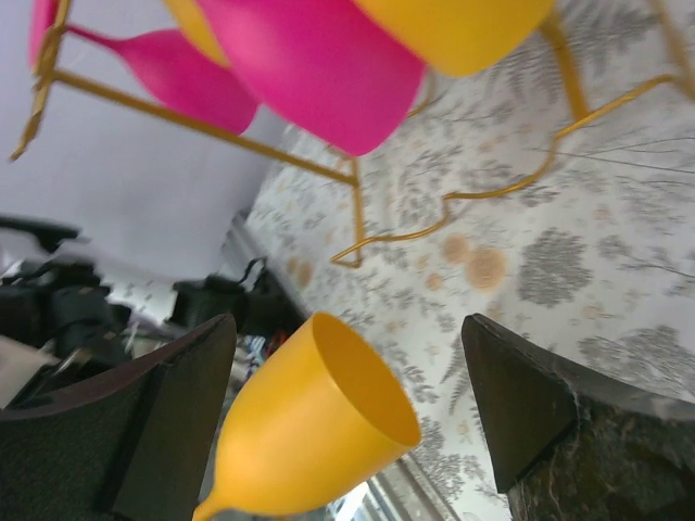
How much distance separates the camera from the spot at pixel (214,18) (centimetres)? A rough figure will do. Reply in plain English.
It's 20 centimeters away.
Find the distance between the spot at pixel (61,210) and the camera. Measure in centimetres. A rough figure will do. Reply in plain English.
Roughly 70 centimeters from the viewpoint.
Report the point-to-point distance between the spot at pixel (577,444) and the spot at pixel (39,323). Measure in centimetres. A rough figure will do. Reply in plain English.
37 centimeters
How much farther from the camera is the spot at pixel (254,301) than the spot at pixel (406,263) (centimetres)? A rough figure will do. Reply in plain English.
The spot at pixel (254,301) is farther by 12 centimeters.
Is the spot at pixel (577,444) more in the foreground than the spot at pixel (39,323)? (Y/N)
Y.
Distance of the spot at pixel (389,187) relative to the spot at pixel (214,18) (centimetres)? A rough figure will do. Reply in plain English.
Just about 32 centimeters.
